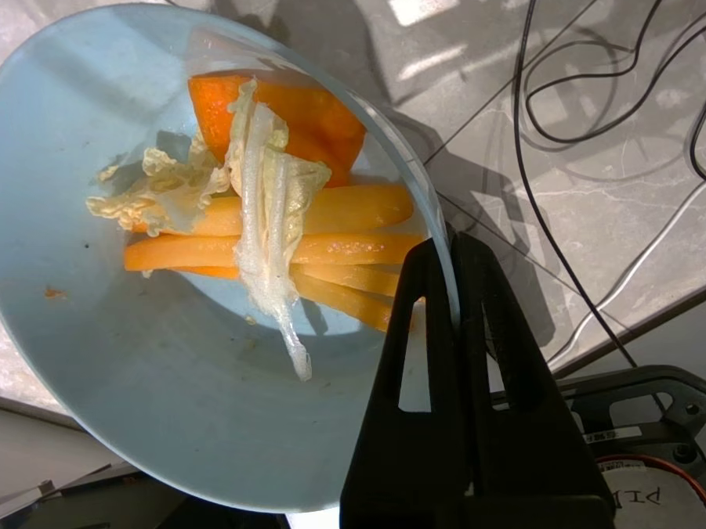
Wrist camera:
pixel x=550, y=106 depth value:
60 cm
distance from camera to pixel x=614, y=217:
71 cm
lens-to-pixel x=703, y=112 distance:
58 cm
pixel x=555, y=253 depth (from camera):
76 cm
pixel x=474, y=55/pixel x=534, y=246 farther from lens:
pixel x=534, y=246
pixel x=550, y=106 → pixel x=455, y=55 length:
14 cm
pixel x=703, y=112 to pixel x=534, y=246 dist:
28 cm
